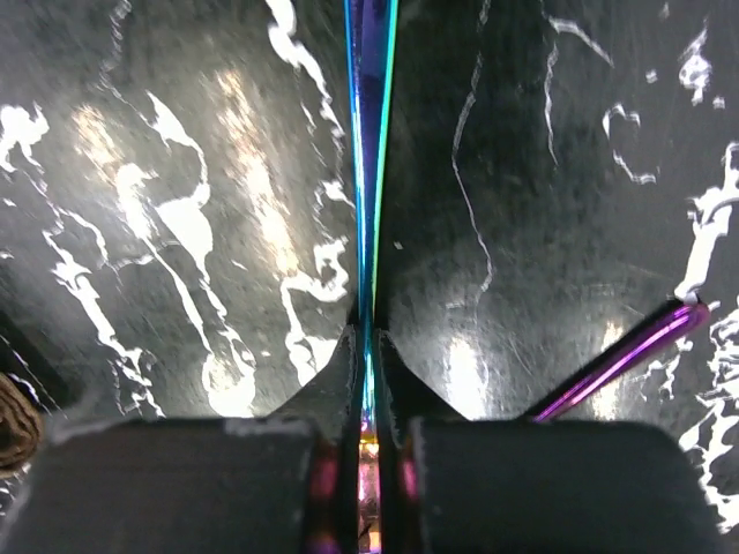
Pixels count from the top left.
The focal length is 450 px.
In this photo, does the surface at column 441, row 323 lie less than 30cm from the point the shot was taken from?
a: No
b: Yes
b
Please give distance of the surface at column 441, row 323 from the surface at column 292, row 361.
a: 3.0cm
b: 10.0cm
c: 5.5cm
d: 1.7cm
c
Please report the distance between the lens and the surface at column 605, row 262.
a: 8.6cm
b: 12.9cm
b
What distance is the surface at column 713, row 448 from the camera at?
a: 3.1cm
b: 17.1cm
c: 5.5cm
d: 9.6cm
b
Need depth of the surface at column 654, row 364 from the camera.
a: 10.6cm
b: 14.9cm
b
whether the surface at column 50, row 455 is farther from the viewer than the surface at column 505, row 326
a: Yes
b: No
b
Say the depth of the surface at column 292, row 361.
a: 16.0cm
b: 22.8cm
a
